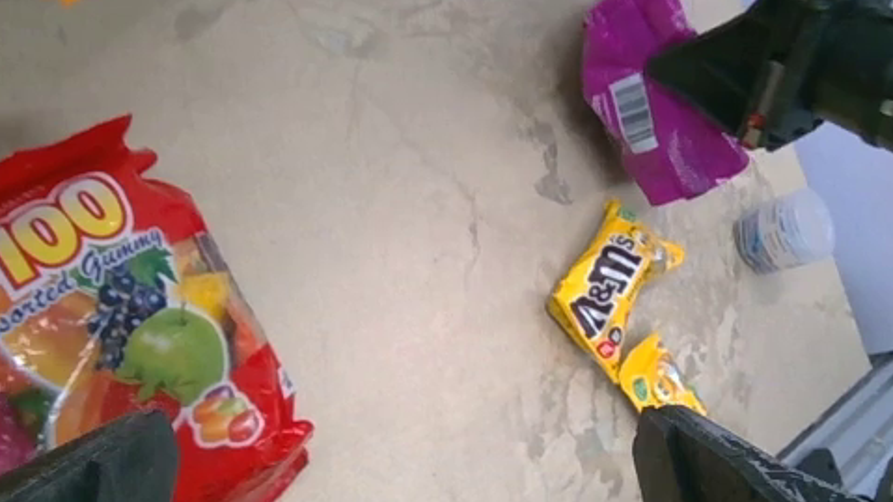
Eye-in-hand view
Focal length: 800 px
Pick the one closer to the gripper's fingertips: the red bag located at (28, 310) or the small yellow packet located at (627, 254)? Return JSON. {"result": "red bag"}
Horizontal centring check: should the purple bag located at (683, 155) move left or right, with the camera held still? Return JSON. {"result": "left"}
In camera depth, does carrying the red bag located at (28, 310) to the purple bag located at (683, 155) take it farther from the lens or closer to the lens? Return JSON. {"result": "farther"}
Down or up in the picture: which way must the purple bag located at (683, 155) go to end up at the small yellow packet located at (627, 254)? Return JSON. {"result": "down"}
